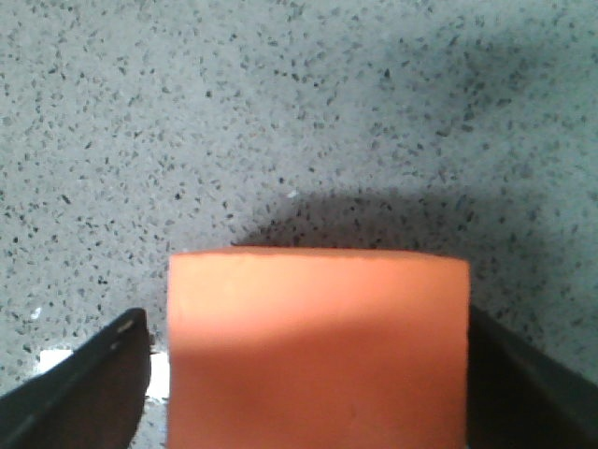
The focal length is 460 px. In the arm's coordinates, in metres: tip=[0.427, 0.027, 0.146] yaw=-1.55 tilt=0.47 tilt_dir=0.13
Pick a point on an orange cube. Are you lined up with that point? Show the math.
Orange cube: pixel (318, 345)
Going straight down, the gripper lands at: (307, 340)
Offset right in the image ≈ 0.003 m
Offset up in the image ≈ 0.004 m
Image right, in the arm's axes = (cos(yaw), sin(yaw)) = (cos(-1.55), sin(-1.55)) = (0.021, -1.000)
Image up, in the arm's axes = (-sin(yaw), cos(yaw)) = (1.000, 0.021)
Move = offset right * image right + offset up * image up = 0.003 * (0.021, -1.000) + 0.004 * (1.000, 0.021) = (0.004, -0.003) m
Target = tip + move = (0.427, 0.027) + (0.004, -0.003) = (0.431, 0.024) m
Length of the move = sqrt(0.004^2 + (-0.003)^2) = 0.005 m
Lined up (within 0.02 m)? 0.005 < 0.02, so yes
